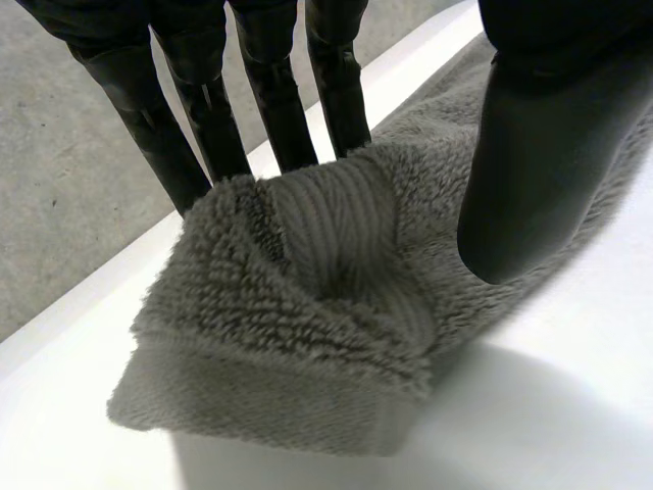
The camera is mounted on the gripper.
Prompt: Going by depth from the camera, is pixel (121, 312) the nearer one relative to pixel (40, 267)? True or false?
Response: true

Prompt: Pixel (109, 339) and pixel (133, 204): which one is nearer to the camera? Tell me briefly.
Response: Pixel (109, 339), I think.

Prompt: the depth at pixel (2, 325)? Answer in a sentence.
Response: It's 496 mm away.

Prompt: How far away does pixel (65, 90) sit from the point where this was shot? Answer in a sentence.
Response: It's 511 mm away.

